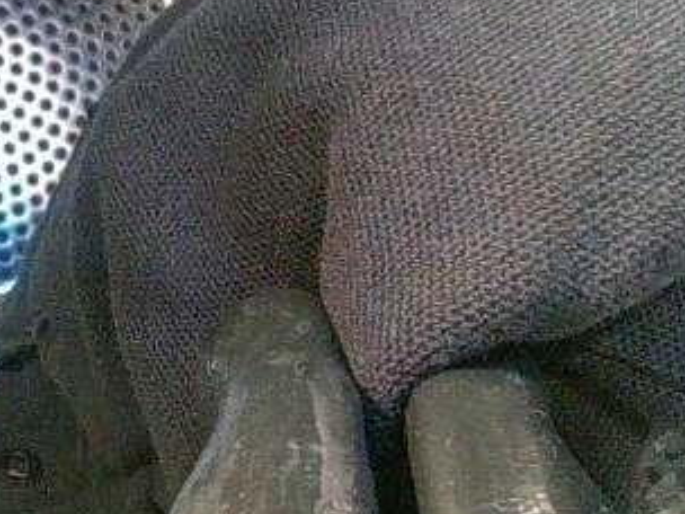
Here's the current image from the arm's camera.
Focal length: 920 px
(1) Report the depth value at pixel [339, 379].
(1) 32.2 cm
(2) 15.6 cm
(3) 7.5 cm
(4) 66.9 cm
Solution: (3) 7.5 cm
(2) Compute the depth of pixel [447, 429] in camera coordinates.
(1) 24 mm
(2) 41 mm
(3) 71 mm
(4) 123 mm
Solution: (3) 71 mm
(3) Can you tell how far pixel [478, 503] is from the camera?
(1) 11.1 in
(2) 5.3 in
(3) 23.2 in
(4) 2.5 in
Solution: (4) 2.5 in
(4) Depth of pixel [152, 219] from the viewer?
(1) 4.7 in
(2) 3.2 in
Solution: (1) 4.7 in
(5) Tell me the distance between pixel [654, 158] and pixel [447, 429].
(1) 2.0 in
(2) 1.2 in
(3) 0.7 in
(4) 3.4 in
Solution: (2) 1.2 in
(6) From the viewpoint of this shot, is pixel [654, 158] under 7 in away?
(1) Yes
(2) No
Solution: (1) Yes
